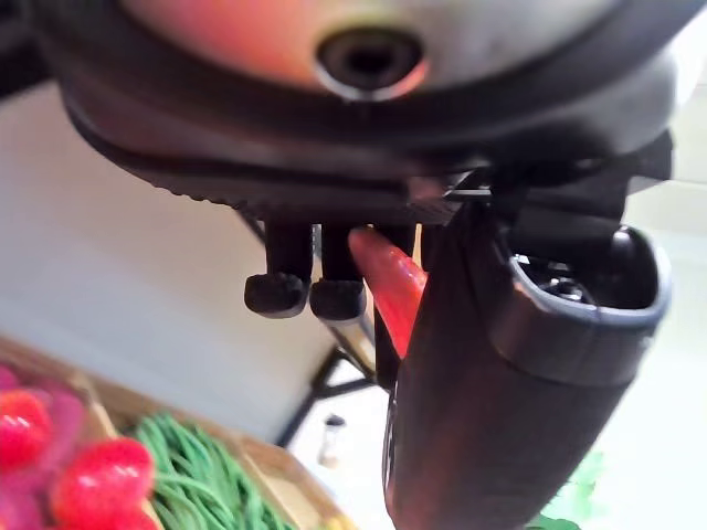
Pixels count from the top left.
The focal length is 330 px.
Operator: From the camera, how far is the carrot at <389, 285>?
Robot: That's 0.093 meters.
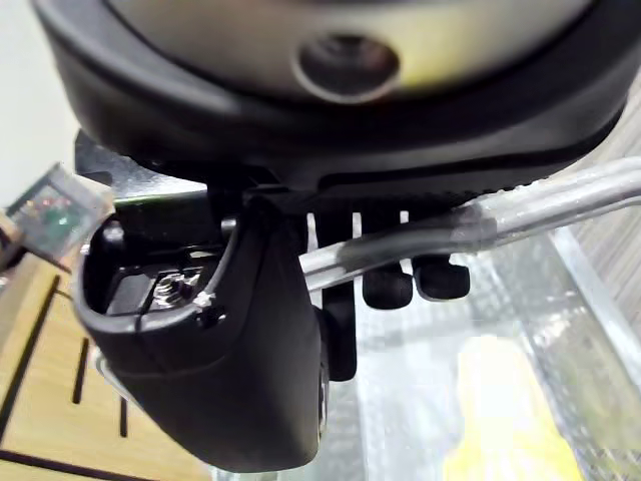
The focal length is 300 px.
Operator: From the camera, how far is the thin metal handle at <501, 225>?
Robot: That's 0.101 meters.
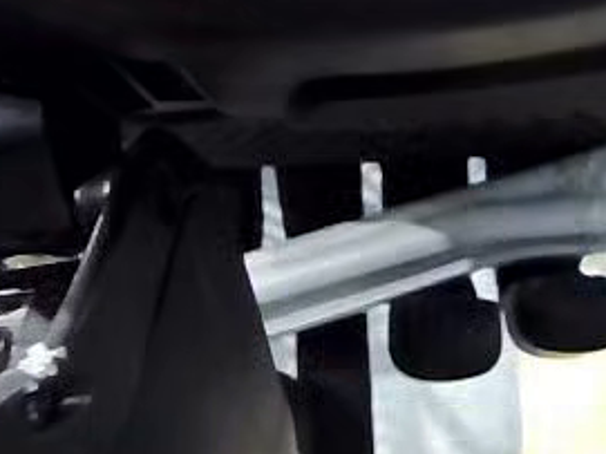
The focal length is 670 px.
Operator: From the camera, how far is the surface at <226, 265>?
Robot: That's 0.071 meters.
